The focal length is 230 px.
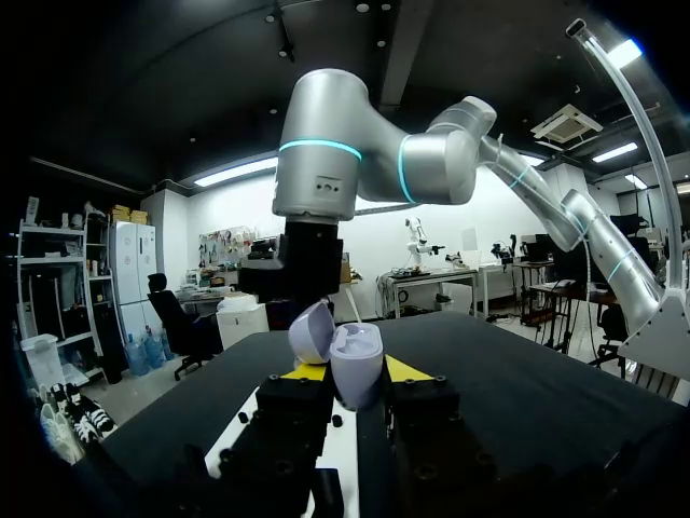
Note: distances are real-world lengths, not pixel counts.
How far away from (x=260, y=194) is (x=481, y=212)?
3.361 m

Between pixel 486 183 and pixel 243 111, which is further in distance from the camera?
pixel 486 183

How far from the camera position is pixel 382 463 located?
0.513ft

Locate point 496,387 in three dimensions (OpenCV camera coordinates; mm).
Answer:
(187, 160, 243)

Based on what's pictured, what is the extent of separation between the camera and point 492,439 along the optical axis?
0.502 ft

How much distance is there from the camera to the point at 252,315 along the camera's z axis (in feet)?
6.483

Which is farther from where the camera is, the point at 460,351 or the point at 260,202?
the point at 260,202

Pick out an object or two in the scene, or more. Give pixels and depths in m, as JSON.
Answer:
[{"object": "case", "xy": [356, 366], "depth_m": 0.096}]

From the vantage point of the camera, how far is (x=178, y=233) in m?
2.827

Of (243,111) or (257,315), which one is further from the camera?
(243,111)

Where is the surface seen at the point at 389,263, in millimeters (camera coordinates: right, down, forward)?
(384, -106, 3022)

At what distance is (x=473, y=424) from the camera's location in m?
0.187

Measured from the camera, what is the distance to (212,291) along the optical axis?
8.386ft

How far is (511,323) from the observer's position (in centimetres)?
239.6

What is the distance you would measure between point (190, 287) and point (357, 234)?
8.225ft

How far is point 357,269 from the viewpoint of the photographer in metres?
3.026

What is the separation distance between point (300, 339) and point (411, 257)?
301.2 cm

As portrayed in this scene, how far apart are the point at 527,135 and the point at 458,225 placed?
2348 millimetres
